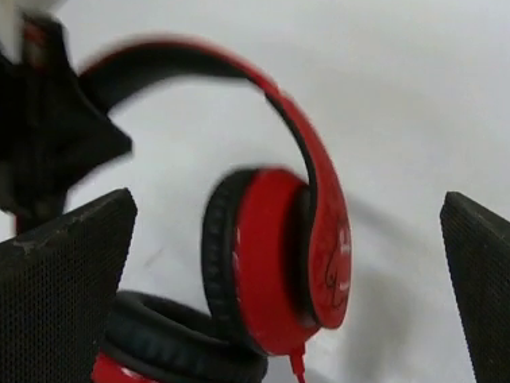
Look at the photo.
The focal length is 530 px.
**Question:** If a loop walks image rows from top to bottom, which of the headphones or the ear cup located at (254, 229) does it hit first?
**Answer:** the ear cup

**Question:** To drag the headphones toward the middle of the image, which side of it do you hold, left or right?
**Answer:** right

